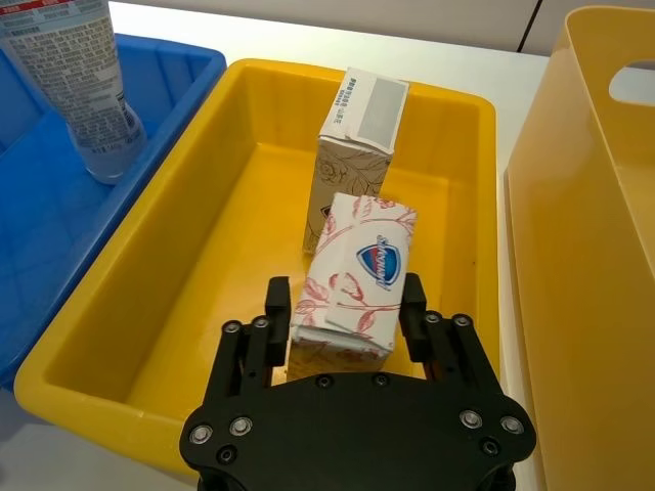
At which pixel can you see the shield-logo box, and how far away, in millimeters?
(357, 271), 145 millimeters

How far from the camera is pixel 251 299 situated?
0.246m

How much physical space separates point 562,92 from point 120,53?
0.292 m

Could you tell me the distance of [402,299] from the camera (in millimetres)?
161

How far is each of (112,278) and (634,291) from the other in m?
0.205

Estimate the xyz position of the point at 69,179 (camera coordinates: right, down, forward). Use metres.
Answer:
(-0.195, -0.048, 0.298)

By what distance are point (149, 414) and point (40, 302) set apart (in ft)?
0.230

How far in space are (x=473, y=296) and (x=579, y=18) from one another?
0.195 m

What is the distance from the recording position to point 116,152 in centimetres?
24.9

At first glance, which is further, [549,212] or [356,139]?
[549,212]

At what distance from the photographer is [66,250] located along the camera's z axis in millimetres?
265

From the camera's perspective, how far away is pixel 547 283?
0.687 ft

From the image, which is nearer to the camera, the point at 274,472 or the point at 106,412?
the point at 274,472

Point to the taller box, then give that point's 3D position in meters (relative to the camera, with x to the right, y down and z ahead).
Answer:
(353,153), at (0.011, -0.042, 0.185)

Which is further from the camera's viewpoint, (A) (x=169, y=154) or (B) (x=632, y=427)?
(A) (x=169, y=154)

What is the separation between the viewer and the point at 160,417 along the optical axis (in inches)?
5.55

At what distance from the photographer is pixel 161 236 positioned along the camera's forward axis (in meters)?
0.210

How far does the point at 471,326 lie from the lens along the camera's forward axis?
150 millimetres

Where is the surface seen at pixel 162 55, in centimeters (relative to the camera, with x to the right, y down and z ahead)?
(-11.9, -13.4, 28.3)
